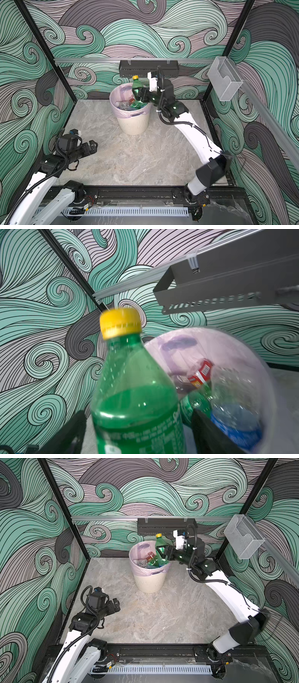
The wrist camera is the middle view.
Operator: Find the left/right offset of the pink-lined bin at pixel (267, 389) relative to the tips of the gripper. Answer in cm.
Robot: right by 16.0
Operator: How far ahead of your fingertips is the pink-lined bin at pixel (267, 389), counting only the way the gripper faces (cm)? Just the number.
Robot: 5.4
